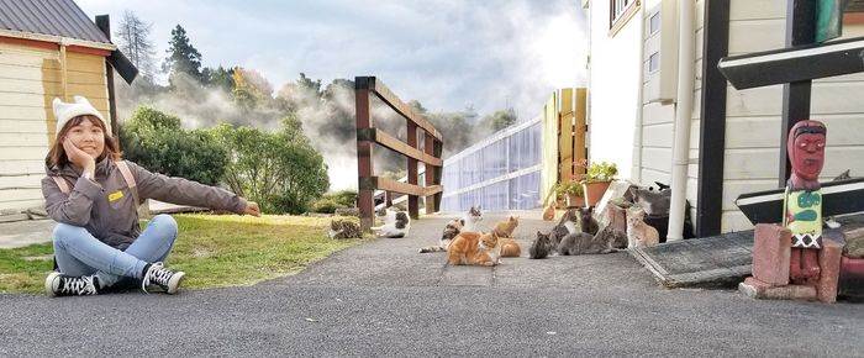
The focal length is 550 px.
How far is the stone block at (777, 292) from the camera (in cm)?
209.0
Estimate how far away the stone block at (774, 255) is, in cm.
210.2
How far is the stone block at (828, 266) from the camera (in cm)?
207.4
